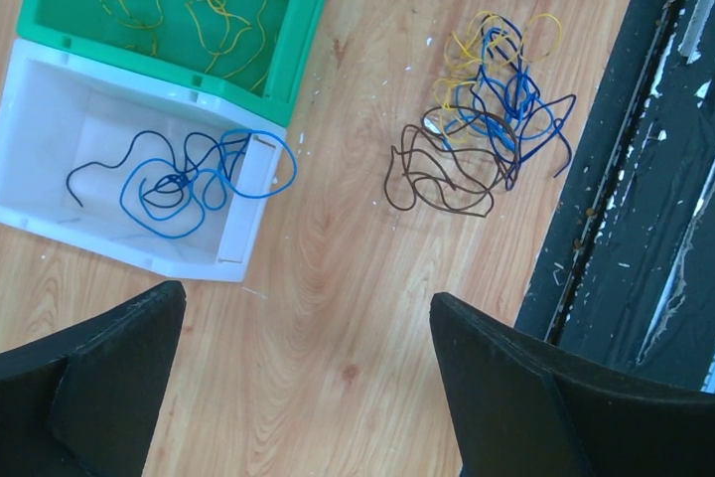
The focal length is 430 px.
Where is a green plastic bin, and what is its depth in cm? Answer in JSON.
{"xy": [114, 32], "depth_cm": 34.3}
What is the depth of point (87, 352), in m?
0.087
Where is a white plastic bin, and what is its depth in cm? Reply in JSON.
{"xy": [78, 104], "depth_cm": 33.9}
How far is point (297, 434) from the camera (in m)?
0.366
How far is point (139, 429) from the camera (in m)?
0.115
